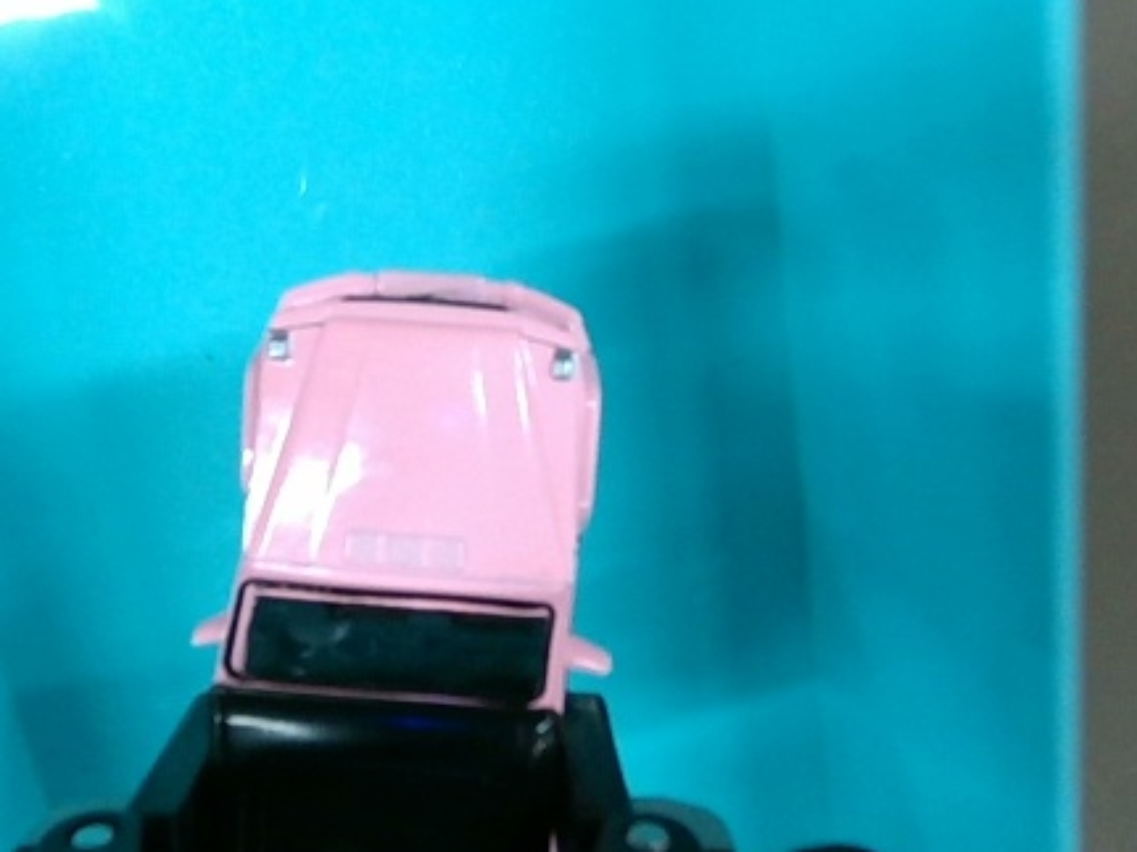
The real-world width of the pink jeep toy at (420, 420) is close to 47 mm.
The distance of the bin at (46, 51) from the pink jeep toy at (420, 420) is about 151 mm.
